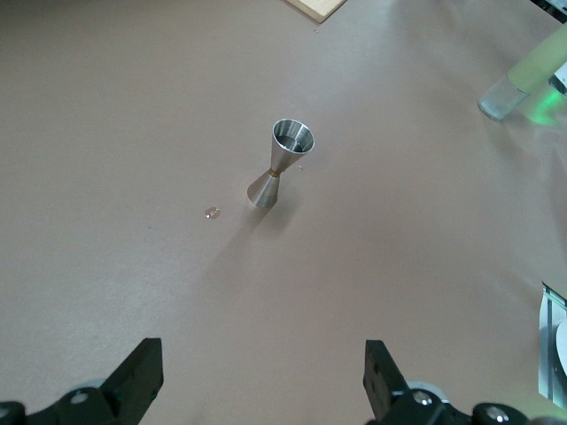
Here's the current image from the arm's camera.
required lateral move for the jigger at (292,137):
right
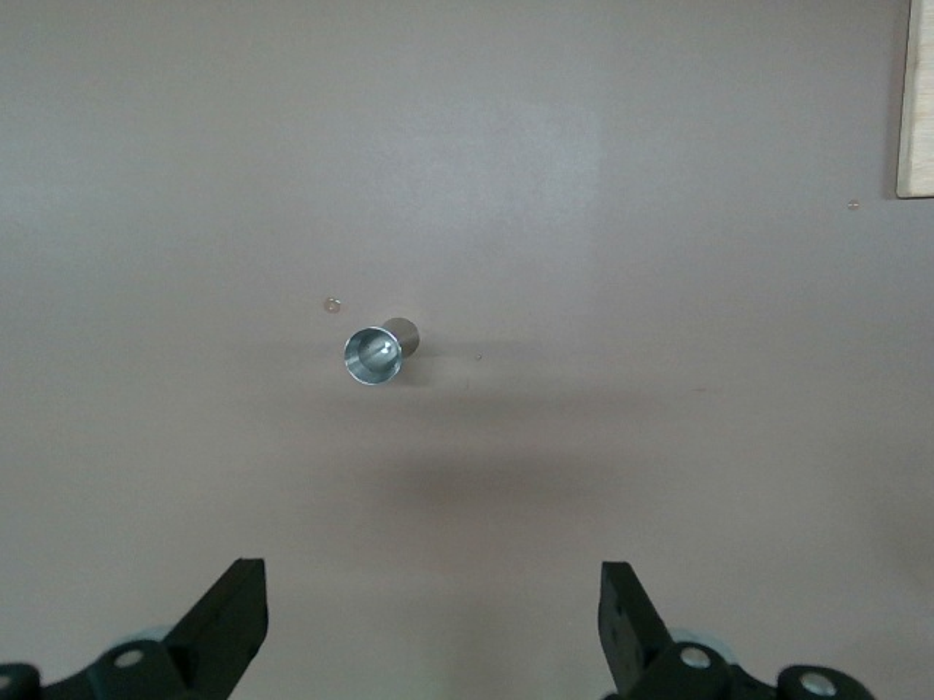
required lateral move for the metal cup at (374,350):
left
